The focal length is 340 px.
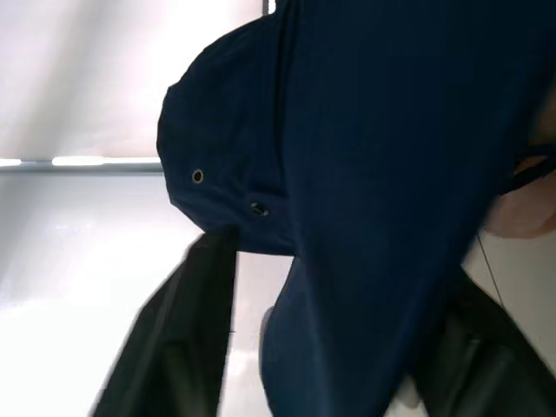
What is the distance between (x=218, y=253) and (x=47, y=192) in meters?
0.963

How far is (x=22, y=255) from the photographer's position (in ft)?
2.655

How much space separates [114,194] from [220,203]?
0.730 m

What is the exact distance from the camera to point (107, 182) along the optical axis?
0.847m

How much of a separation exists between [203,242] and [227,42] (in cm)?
13.4

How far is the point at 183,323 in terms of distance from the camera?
0.212 ft

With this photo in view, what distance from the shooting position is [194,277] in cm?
7.4

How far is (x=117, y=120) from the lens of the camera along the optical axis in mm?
912

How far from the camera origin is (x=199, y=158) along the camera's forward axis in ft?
0.653

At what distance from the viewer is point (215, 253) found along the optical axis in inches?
3.21

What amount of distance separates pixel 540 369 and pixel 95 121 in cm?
105.4

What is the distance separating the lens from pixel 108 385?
0.197 ft

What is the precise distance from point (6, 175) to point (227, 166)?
0.980 meters

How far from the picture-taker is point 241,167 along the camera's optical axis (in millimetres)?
181

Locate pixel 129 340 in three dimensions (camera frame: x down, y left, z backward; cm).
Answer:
(2.5, 2.9, -6.6)

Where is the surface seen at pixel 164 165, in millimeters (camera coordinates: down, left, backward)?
(-28, 72, -218)

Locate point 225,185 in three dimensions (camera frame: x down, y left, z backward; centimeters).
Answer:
(-1.3, 2.9, -19.1)
